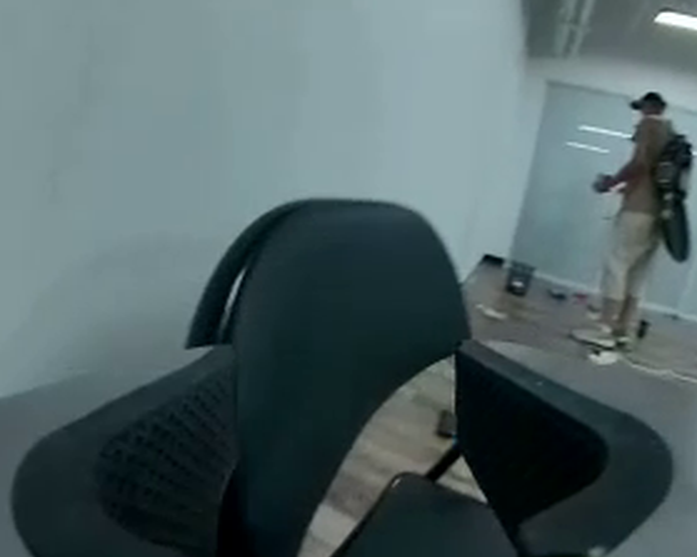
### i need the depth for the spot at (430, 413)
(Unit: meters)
Looks like 1.361 meters.

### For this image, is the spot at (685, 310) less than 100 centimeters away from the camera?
nope

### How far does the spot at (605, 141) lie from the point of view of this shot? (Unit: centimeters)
Maybe 301.5 centimeters.

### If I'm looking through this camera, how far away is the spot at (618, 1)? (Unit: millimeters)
It's 2305 millimeters away.

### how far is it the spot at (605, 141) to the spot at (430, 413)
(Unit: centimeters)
It comes to 320.4 centimeters.

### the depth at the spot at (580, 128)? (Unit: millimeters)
It's about 3094 millimeters away.

